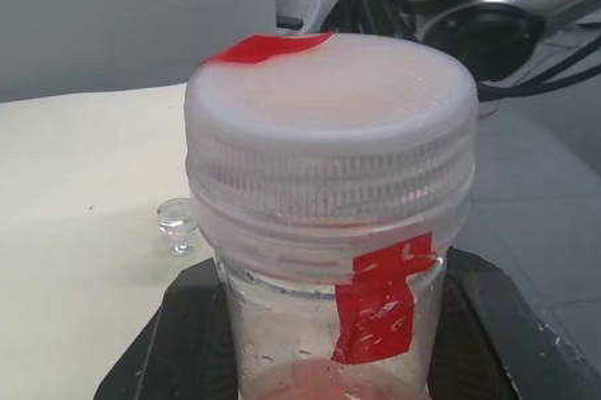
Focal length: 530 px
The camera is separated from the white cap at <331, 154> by 5.6 centimeters.
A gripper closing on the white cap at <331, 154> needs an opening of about 3.5 centimeters.
